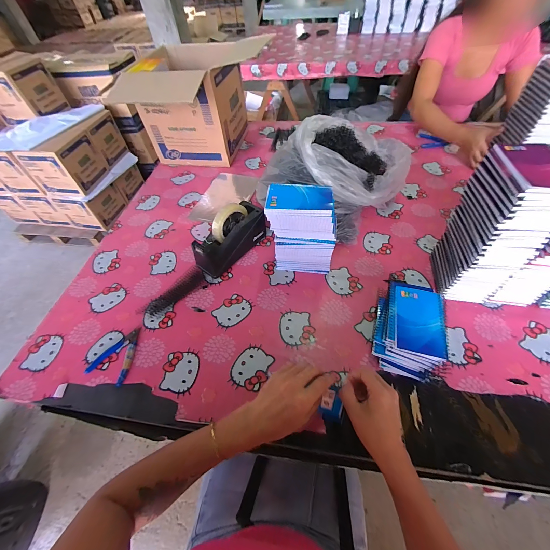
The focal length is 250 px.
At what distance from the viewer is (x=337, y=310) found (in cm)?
58.4

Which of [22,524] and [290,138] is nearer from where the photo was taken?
[290,138]

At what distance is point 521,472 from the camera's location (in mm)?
401

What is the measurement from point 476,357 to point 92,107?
9.433 ft

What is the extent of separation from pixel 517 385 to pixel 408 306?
242mm

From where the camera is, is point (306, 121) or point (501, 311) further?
point (306, 121)

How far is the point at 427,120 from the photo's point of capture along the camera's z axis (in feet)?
3.166

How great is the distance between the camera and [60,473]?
1199mm

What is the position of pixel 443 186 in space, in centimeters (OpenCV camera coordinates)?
(55.7, -29.4, 84.1)

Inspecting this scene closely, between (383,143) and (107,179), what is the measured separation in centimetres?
211.2

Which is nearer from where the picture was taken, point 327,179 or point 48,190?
point 327,179

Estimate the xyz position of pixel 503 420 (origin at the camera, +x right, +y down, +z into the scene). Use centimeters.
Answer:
(39.9, 25.5, 44.4)

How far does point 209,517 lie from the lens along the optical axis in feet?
1.679

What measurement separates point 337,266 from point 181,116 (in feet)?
2.395

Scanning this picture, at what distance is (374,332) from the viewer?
50.6 cm

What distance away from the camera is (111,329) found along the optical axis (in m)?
0.591

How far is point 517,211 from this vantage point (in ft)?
1.268

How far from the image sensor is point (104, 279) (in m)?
0.690

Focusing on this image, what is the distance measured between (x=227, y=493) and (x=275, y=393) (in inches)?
14.11

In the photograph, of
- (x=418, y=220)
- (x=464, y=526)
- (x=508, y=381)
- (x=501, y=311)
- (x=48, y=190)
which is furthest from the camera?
(x=48, y=190)

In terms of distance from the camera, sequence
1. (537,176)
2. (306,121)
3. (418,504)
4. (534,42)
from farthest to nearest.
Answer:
(534,42) → (306,121) → (537,176) → (418,504)

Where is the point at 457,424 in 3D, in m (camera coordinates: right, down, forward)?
(0.319, 0.261, 0.444)

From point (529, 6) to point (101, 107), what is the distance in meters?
2.608
